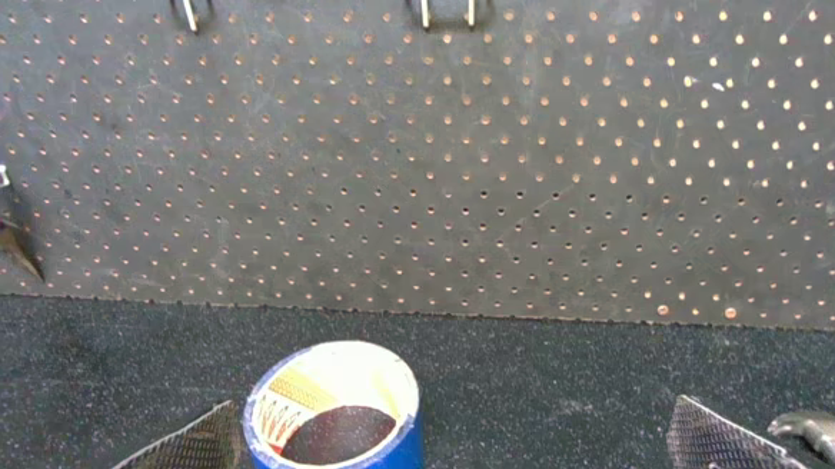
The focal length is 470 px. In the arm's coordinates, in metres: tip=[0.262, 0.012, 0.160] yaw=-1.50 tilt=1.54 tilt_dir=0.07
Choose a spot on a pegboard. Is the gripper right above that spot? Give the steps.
Pegboard: pixel (626, 159)
Where the gripper would land: below the picture
Gap right in the picture ≈ 0.110 m
Gap up in the picture ≈ 0.237 m
Picture right, in the arm's axes = (cos(yaw), sin(yaw)) = (cos(-1.50), sin(-1.50)) = (0.071, -0.997)
Picture up, in the arm's axes = (-sin(yaw), cos(yaw)) = (0.997, 0.071)
Move = gap right * picture right + gap up * picture up = 0.110 * (0.071, -0.997) + 0.237 * (0.997, 0.071) = (0.244, -0.093) m
New position = tip + move = (0.262, 0.012) + (0.244, -0.093) = (0.506, -0.081) m
Length of the move = sqrt(0.244^2 + (-0.093)^2) = 0.261 m
Lined up (within 0.02 m)? 0.261 >= 0.02, so no
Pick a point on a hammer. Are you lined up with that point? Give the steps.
Hammer: pixel (824, 429)
Where the gripper would land: below the picture
Gap right in the picture ≈ 0.209 m
Gap up in the picture ≈ 0.116 m
Picture right, in the arm's axes = (cos(yaw), sin(yaw)) = (cos(-1.50), sin(-1.50)) = (0.071, -0.997)
Picture up, in the arm's axes = (-sin(yaw), cos(yaw)) = (0.997, 0.071)
Move = gap right * picture right + gap up * picture up = 0.209 * (0.071, -0.997) + 0.116 * (0.997, 0.071) = (0.130, -0.200) m
New position = tip + move = (0.262, 0.012) + (0.130, -0.200) = (0.392, -0.188) m
Length of the move = sqrt(0.130^2 + (-0.200)^2) = 0.239 m
Lined up (within 0.02 m)? 0.239 >= 0.02, so no
